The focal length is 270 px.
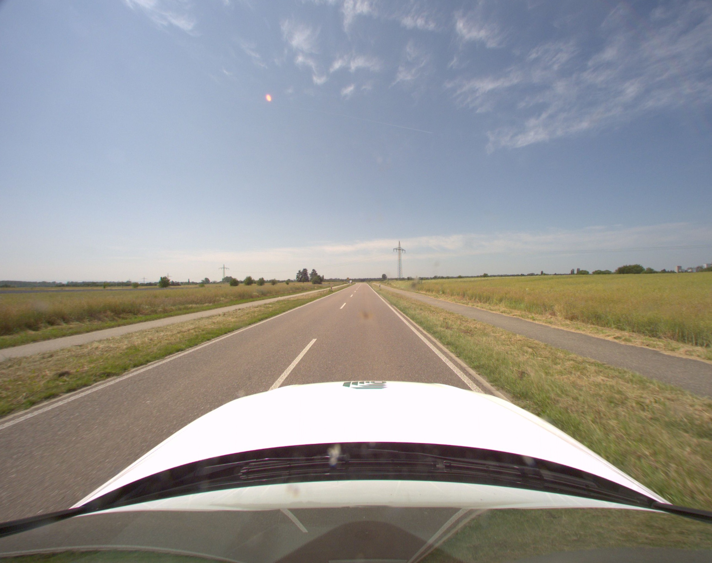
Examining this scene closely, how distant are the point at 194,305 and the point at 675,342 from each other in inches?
957

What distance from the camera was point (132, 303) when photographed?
51.3 feet

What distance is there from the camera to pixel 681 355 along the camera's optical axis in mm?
6166

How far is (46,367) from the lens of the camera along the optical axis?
5.66 meters

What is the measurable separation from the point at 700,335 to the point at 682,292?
5.95 metres

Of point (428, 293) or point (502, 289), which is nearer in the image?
point (502, 289)

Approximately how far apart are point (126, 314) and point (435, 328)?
16.6 meters

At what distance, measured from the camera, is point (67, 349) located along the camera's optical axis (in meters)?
7.05

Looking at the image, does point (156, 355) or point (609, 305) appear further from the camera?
point (609, 305)

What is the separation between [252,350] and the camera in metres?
6.09

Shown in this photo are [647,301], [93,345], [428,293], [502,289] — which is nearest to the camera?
[93,345]

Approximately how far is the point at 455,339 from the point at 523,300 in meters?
11.5

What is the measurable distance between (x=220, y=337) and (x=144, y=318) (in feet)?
31.8

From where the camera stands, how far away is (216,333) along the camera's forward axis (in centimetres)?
822

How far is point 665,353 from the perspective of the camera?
631 cm

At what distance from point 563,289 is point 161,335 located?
2208 cm

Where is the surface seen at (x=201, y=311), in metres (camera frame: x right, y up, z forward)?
(-10.91, -2.10, 18.20)

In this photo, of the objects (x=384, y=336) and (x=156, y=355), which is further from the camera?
(x=384, y=336)

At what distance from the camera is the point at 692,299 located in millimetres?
9603

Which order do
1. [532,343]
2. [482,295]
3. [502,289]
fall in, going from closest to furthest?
1. [532,343]
2. [502,289]
3. [482,295]

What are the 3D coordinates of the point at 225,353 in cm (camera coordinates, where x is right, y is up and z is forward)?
(-298, -159, 588)

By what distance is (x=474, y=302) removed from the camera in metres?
20.8

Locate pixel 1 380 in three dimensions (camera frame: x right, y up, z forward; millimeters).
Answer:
(-6438, -1767, 4771)
